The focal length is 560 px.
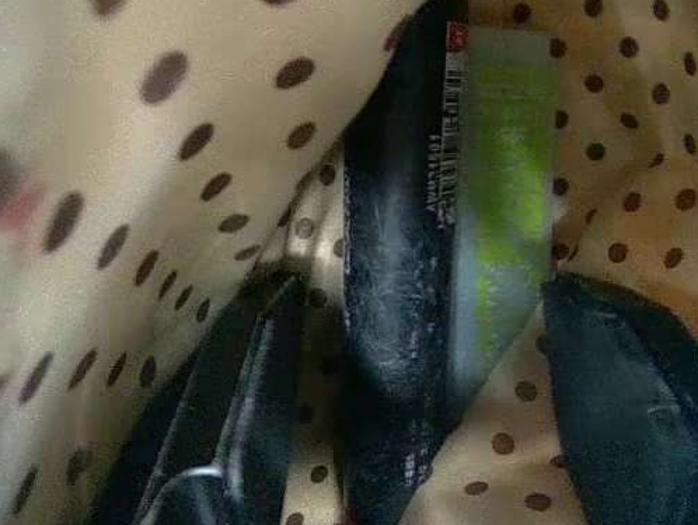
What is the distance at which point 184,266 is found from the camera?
76mm

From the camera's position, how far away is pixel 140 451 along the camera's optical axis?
0.216 feet

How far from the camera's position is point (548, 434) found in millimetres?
104

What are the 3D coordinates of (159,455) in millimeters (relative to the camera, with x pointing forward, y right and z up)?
(64, -22, -22)

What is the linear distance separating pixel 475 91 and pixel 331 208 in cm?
3.3

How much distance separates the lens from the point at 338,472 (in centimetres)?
10.7

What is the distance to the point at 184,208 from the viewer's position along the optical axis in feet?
0.216

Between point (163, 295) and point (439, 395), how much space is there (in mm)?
51

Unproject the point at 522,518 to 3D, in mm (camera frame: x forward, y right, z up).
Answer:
(100, 31, -46)

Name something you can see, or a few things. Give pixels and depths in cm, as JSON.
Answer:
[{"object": "black-barrelled marker", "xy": [401, 310], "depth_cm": 9.2}]

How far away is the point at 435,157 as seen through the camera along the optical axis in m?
0.087

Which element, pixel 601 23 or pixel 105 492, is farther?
pixel 601 23

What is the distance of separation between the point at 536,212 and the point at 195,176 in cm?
6.4

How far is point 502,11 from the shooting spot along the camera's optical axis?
0.315 ft

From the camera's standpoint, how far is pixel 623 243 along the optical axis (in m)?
0.102

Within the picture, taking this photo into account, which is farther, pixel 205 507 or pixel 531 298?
pixel 531 298
